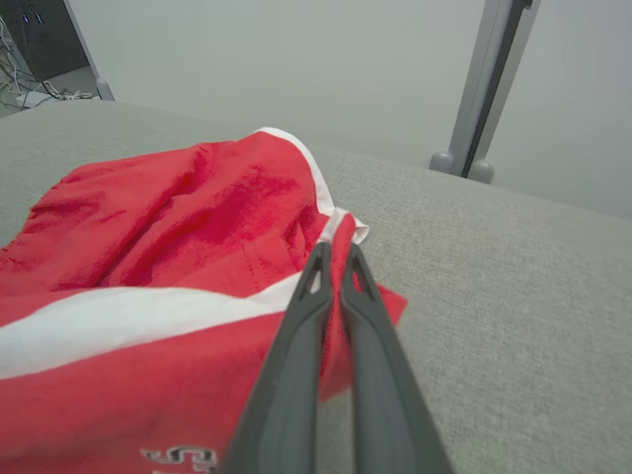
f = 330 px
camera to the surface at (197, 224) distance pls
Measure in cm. About 18.8 cm
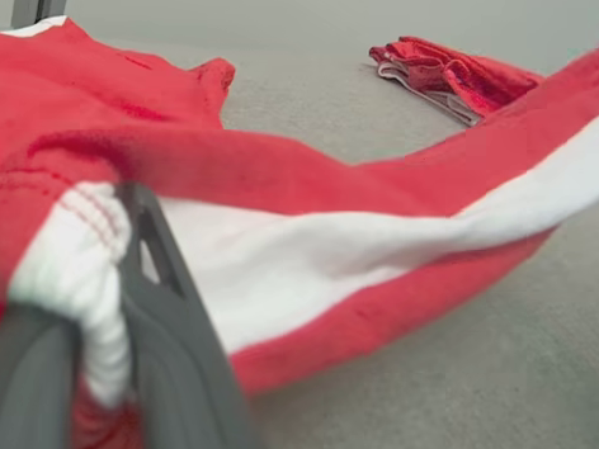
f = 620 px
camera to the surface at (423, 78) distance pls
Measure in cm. About 54.9 cm
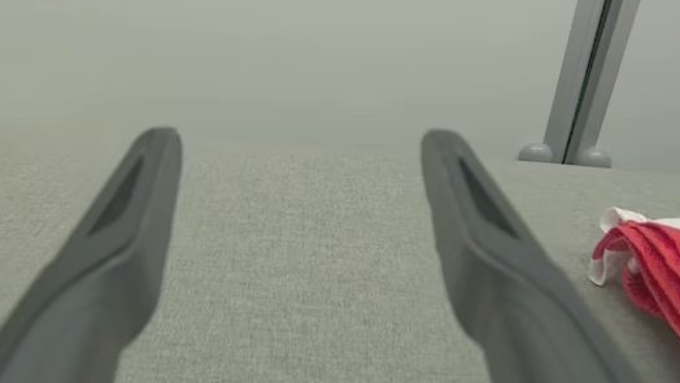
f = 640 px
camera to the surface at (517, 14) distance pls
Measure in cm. About 70.8 cm
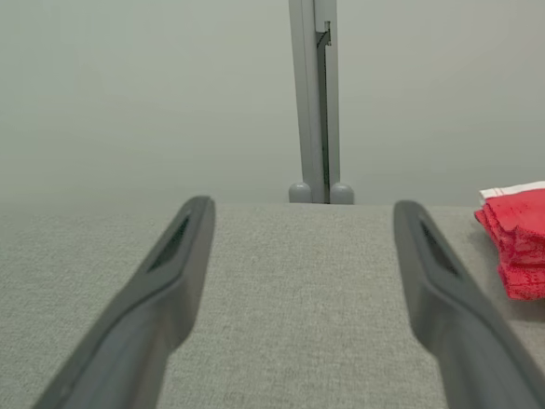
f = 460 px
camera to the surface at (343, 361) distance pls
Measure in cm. About 27.2 cm
